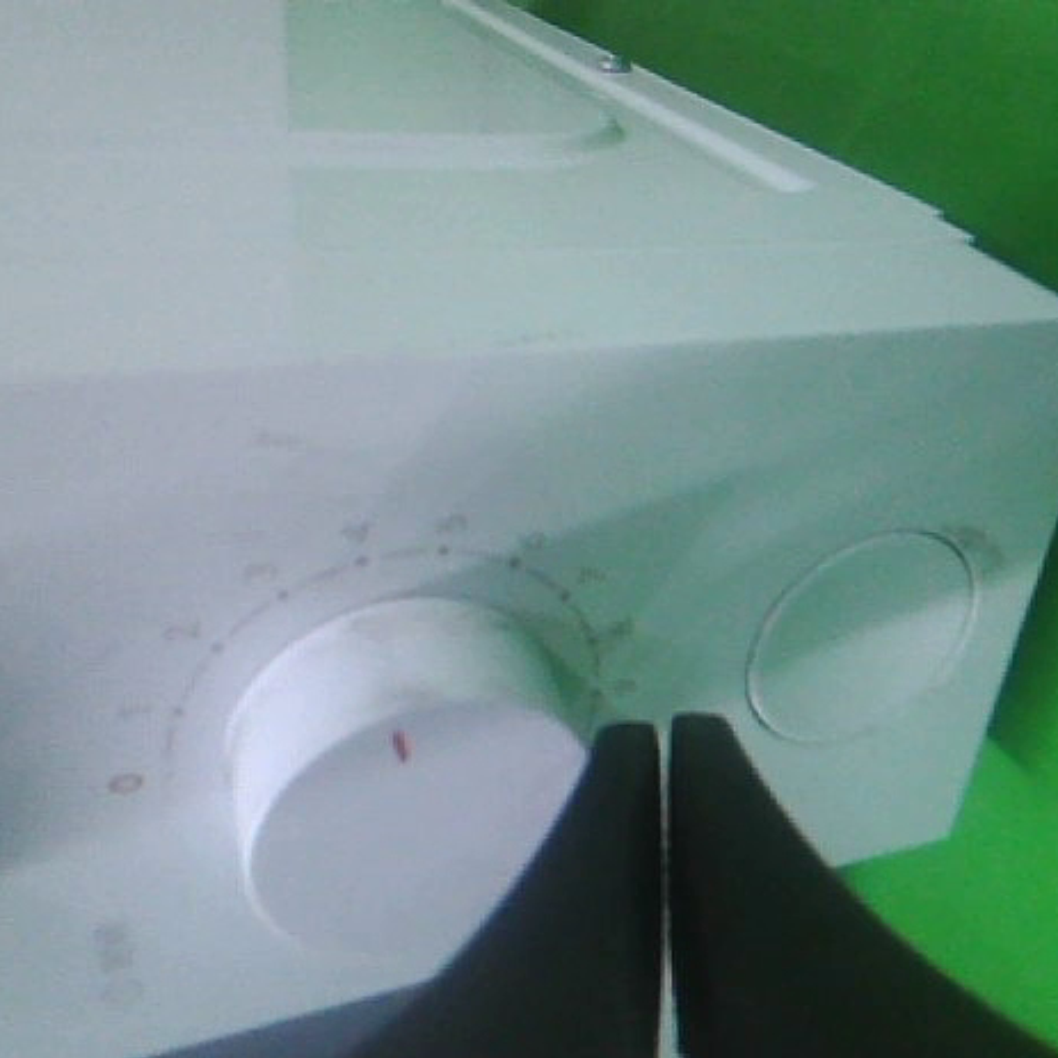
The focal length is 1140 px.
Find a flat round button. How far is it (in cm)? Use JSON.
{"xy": [864, 638], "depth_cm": 14.6}
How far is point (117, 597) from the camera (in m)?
0.108
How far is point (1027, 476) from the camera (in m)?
0.144
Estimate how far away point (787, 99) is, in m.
0.230
